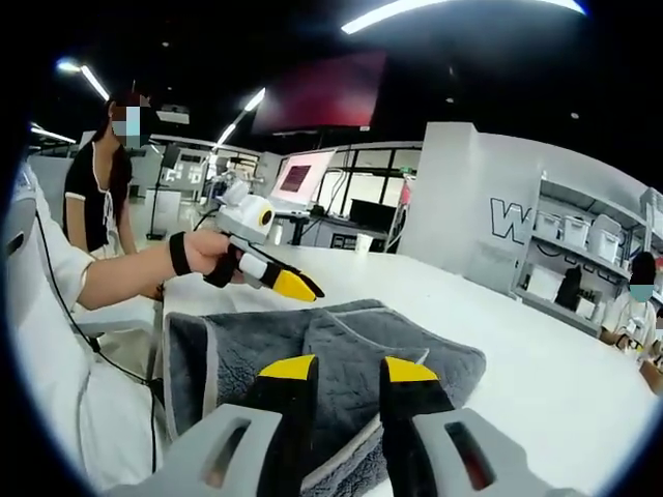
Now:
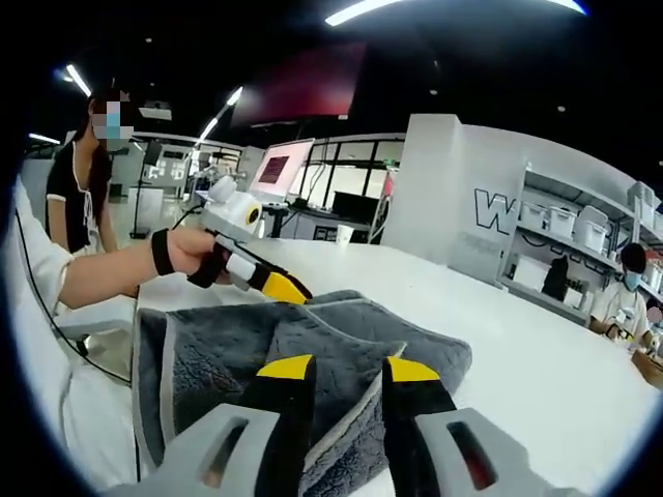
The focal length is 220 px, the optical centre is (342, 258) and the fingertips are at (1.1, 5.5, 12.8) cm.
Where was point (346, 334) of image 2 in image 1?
[370, 341]
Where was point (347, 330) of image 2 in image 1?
[371, 337]
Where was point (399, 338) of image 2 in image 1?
[420, 345]
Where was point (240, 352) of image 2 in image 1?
[273, 356]
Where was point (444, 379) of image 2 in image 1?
[459, 384]
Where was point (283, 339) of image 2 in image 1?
[314, 344]
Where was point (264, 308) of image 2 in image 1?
[291, 314]
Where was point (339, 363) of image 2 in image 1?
[366, 368]
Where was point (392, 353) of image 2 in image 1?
[414, 358]
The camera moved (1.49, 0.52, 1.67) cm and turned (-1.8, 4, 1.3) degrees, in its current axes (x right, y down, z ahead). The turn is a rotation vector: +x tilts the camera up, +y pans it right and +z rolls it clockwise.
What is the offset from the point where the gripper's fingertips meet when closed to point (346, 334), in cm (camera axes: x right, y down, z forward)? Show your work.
Same point in image 1: (370, 341)
Lens distortion: too large to triangulate
Depth by eye ~ 24.2 cm
Right of the camera ~ 0.4 cm
Down from the camera ~ 8.7 cm
From the fingertips = (right, down, depth) - fingertips = (0.4, 8.7, 24.2) - (1.1, 5.5, 12.8) = (-0.7, 3.2, 11.4) cm
Would closing now pinch that exact spot? no
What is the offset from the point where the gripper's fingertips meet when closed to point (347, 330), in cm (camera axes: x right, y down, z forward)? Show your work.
Same point in image 1: (371, 337)
Lens distortion: too large to triangulate
Depth by eye ~ 25.7 cm
Right of the camera ~ 0.6 cm
Down from the camera ~ 8.7 cm
From the fingertips = (right, down, depth) - fingertips = (0.6, 8.7, 25.7) - (1.1, 5.5, 12.8) = (-0.5, 3.2, 12.9) cm
Would closing now pinch that exact spot? no
